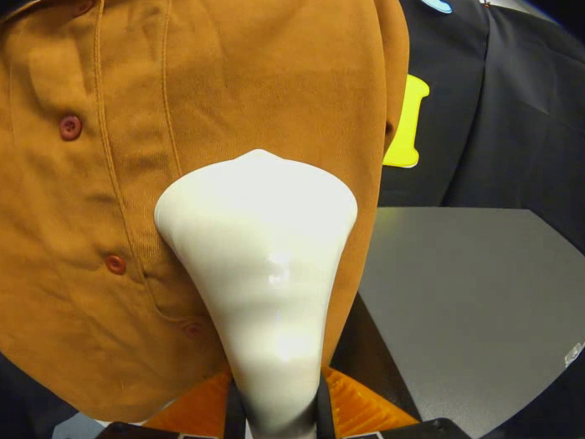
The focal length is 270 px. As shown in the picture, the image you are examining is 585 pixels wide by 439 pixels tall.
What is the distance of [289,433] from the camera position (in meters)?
0.088

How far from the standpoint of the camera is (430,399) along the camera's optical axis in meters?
0.120

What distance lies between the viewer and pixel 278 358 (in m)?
0.099

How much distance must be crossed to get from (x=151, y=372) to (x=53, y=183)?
0.177 meters

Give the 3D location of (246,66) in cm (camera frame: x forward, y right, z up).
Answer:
(11.9, -2.2, 9.1)

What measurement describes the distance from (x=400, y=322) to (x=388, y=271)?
0.061 m

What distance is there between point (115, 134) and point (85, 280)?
0.107 meters

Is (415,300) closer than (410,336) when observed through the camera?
No

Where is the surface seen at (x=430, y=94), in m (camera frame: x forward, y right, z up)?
(0.616, 0.379, 0.411)

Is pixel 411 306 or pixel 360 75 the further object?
pixel 411 306

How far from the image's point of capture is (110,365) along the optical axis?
0.511 feet

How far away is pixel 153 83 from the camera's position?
0.109m

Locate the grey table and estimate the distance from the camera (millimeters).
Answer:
[476, 309], 191 millimeters

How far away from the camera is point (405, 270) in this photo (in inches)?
9.25

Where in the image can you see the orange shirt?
[91, 150]

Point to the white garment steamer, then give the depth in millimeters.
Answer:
[263, 276], 109 millimeters

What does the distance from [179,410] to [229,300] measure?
59 mm

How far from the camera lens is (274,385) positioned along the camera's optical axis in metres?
0.094

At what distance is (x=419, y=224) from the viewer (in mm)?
306

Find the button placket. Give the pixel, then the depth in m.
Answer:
[133, 150], 0.121 m

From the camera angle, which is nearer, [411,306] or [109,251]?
[109,251]
